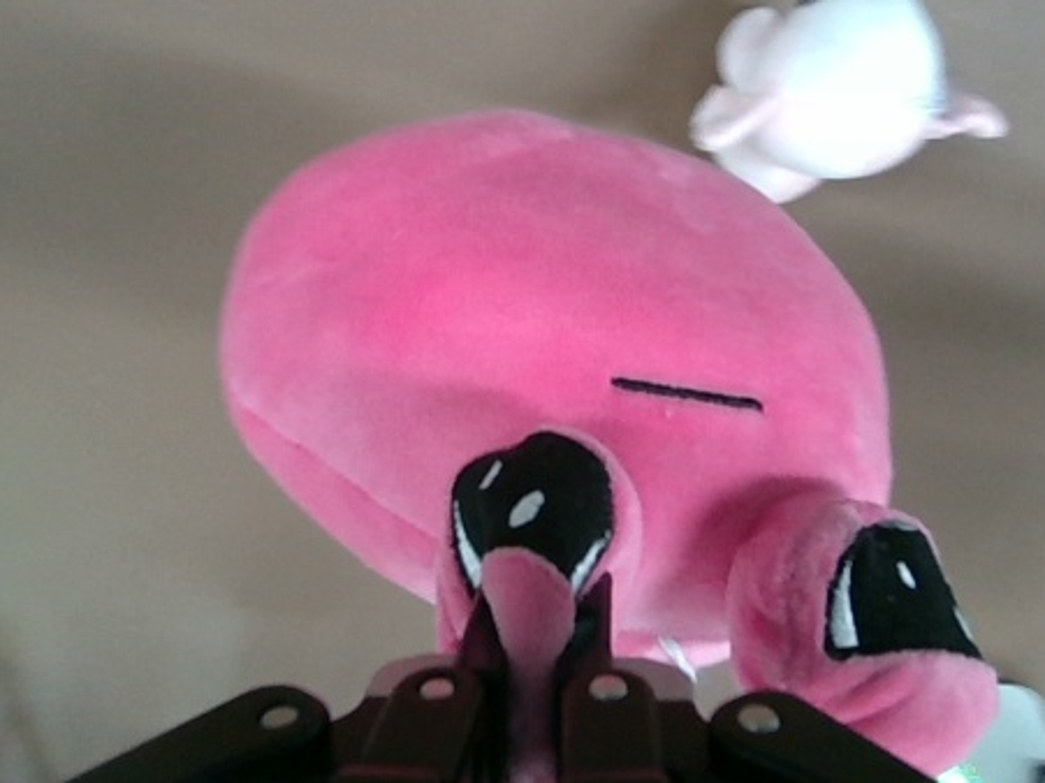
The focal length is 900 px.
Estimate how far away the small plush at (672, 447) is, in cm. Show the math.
Real size ≈ 12.3 cm
Opposite edges: (360, 556), (881, 375)
Apparent size = √((881 − 360)² + (556 − 375)²) = 552 px
Depth = focal length × real size / apparent size = 900 × 12.3 / 552 = 20.1 cm
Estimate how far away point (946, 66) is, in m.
0.618
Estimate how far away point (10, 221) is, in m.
0.560
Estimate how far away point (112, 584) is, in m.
0.669
